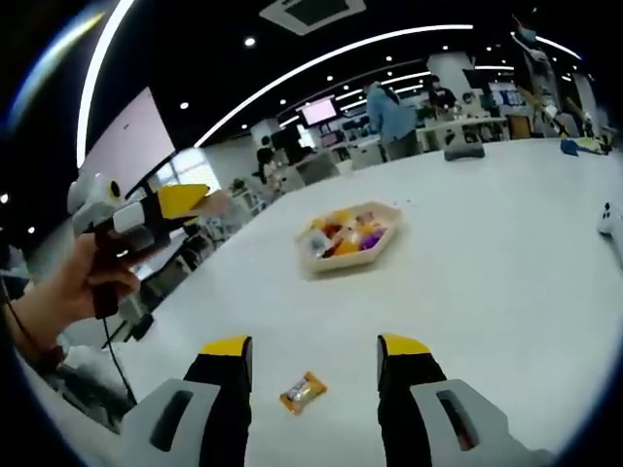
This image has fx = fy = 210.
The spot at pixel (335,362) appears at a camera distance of 18.4 centimetres.
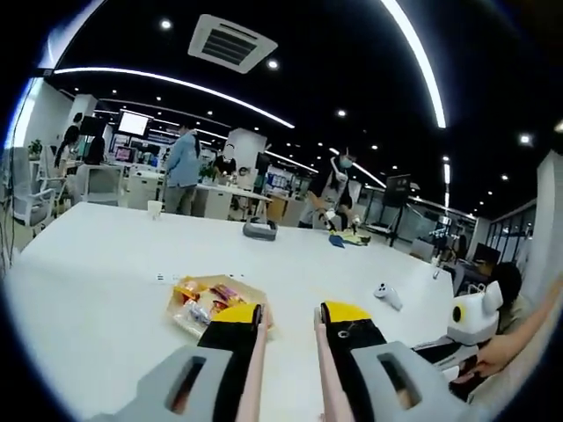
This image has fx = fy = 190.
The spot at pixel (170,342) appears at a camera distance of 20.0 centimetres.
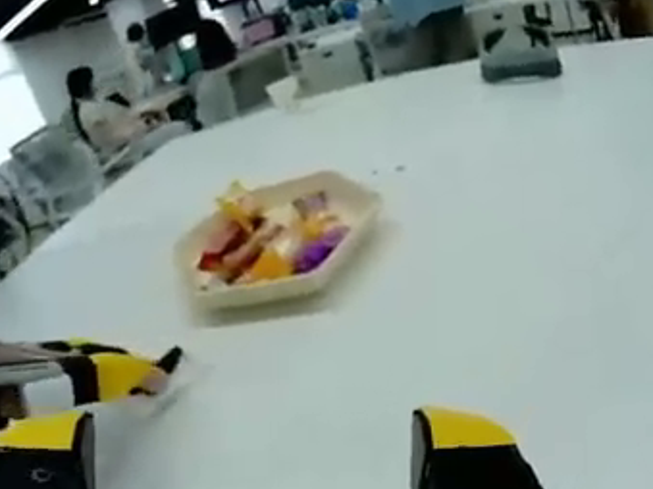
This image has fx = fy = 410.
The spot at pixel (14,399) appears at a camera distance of 15.5 centimetres.
